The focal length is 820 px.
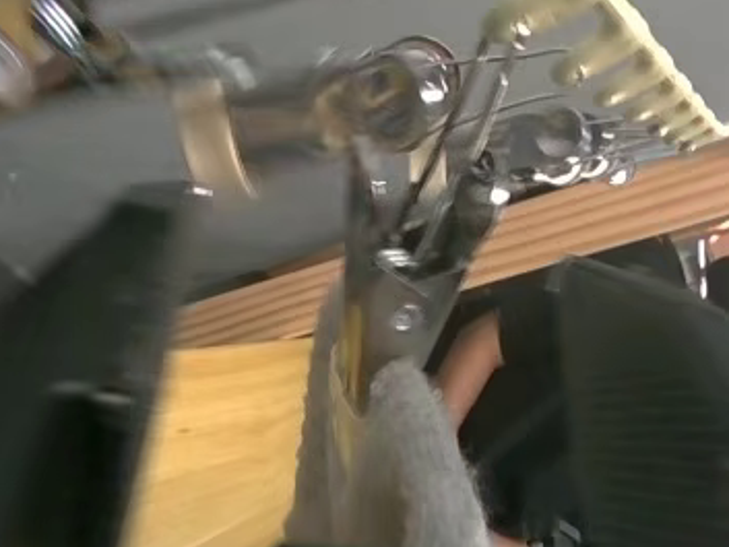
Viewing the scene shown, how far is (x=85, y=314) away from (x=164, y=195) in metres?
0.025

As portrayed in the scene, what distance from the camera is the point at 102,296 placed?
0.073 metres

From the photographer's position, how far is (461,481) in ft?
0.331

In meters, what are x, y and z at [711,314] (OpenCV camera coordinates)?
(0.037, 0.004, 0.088)

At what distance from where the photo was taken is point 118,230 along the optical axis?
8.5 centimetres

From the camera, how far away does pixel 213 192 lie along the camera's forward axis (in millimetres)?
131

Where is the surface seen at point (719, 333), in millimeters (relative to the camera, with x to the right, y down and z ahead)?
(36, 6, 84)

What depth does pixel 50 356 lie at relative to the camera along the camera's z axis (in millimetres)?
66

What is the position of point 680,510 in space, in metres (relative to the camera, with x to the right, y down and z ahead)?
(0.027, 0.020, 0.072)

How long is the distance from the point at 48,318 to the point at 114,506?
0.055 ft

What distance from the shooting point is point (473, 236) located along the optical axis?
122mm

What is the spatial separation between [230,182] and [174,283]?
0.047 m

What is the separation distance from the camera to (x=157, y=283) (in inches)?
3.01

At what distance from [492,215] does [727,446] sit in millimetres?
57

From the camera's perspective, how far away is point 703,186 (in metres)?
0.640

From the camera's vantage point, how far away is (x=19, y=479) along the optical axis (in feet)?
0.185
